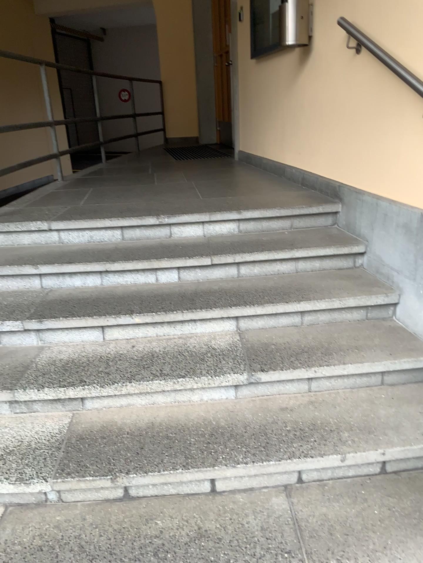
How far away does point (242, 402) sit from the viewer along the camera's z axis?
1869mm

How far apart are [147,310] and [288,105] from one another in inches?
81.3

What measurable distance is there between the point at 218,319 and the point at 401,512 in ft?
3.36

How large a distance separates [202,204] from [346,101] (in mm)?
959

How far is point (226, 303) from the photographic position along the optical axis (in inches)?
85.4

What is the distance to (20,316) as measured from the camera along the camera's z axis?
6.96 ft

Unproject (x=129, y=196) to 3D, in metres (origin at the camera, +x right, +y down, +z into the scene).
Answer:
(-0.52, -0.52, 3.05)

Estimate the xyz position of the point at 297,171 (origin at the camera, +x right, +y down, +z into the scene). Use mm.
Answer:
(634, -758, 3410)

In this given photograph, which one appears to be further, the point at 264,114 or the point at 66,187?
the point at 264,114

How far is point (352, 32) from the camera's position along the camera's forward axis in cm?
238

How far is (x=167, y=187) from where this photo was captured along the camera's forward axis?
10.6 feet

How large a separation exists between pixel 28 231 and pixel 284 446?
1830 mm

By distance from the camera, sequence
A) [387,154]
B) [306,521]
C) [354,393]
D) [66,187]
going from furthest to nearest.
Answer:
1. [66,187]
2. [387,154]
3. [354,393]
4. [306,521]

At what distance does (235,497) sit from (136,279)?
1.15 meters

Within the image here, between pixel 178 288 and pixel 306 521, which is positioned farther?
pixel 178 288

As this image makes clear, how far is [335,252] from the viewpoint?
7.72 ft

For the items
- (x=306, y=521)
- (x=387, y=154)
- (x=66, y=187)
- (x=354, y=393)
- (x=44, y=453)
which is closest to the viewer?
(x=306, y=521)

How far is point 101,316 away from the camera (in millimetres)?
2098

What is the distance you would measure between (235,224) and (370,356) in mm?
1048

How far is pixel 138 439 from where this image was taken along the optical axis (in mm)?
1693

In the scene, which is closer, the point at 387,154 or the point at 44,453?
the point at 44,453

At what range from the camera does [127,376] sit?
1.88 metres

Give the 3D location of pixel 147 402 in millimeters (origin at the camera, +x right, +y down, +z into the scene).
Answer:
(-254, 513, 1885)
